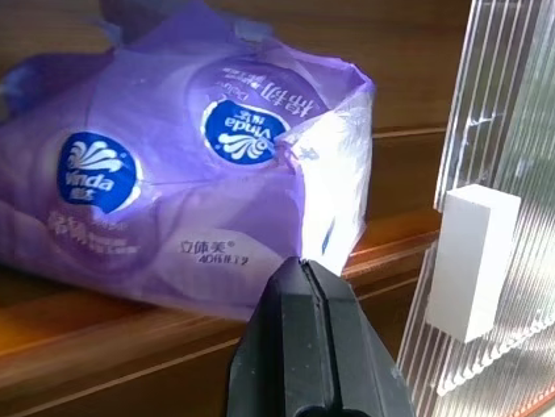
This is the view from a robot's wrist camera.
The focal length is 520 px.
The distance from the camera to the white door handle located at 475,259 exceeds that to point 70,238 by 63 millimeters.
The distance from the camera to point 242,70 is 147 millimeters.
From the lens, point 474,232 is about 187 millimeters away.
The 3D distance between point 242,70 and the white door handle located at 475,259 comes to 108 millimeters.
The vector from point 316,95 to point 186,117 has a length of 37 millimeters.
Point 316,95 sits 145 millimeters from the camera.
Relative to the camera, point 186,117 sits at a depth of 133 millimeters.
